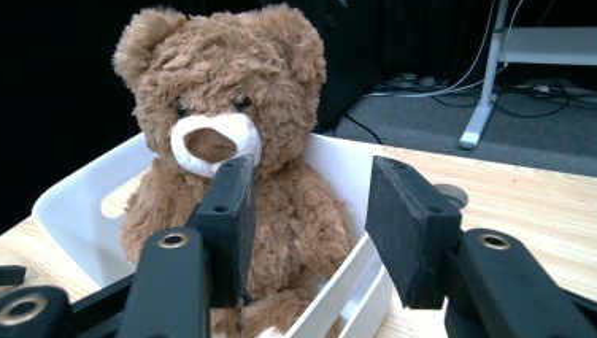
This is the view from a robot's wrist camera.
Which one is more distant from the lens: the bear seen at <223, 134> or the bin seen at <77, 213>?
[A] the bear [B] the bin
B
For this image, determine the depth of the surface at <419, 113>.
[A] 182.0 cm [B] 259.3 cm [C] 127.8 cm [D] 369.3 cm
A
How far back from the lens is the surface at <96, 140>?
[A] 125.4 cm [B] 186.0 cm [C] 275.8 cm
A
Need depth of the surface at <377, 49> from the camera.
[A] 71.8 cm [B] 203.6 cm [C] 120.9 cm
B
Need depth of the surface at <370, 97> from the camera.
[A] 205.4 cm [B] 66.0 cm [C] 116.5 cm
A
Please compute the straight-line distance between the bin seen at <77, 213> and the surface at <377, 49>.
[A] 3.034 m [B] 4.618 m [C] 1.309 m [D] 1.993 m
D
